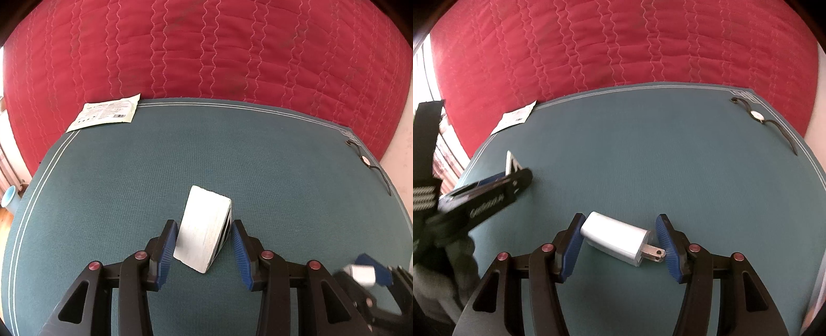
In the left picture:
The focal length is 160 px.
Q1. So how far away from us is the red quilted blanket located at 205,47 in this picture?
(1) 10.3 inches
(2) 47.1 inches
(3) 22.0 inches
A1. (1)

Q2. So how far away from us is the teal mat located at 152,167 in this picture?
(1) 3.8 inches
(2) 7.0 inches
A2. (2)

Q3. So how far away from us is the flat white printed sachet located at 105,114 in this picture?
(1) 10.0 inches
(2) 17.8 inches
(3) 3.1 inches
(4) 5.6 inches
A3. (1)

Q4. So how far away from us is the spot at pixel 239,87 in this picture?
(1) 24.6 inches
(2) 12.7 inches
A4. (2)

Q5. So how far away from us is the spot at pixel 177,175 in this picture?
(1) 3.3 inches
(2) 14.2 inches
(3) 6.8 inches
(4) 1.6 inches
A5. (3)

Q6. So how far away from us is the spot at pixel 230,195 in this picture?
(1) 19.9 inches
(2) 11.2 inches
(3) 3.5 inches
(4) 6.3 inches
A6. (4)

